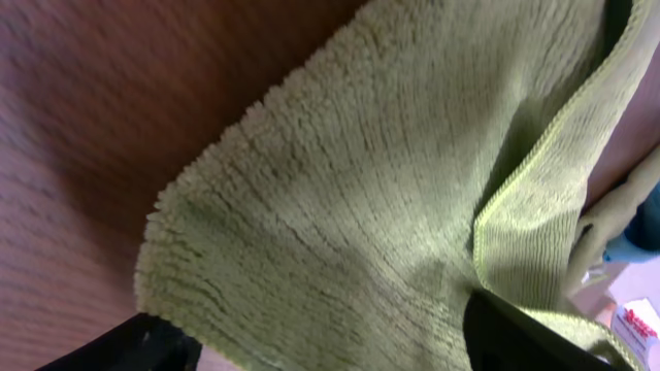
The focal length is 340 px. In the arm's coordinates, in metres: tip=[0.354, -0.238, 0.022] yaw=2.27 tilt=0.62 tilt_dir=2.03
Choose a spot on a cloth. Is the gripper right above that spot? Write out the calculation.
Cloth: pixel (384, 196)
Where the gripper would land: (299, 266)
Offset right in the picture ≈ 0.035 m
Offset up in the picture ≈ 0.014 m
Picture right, in the arm's axes = (cos(yaw), sin(yaw)) = (cos(2.27), sin(2.27)) = (-0.644, 0.765)
Picture up, in the arm's axes = (-sin(yaw), cos(yaw)) = (-0.765, -0.644)
Move = offset right × picture right + offset up × picture up = 0.035 × (-0.644, 0.765) + 0.014 × (-0.765, -0.644) = (-0.033, 0.018) m
Goal = tip + move = (0.354, -0.238) + (-0.033, 0.018) = (0.321, -0.220) m
Distance to move = √((-0.033)² + 0.018²) = 0.038 m
Lined up (within 0.02 m)? 0.038 ≥ 0.02, so no
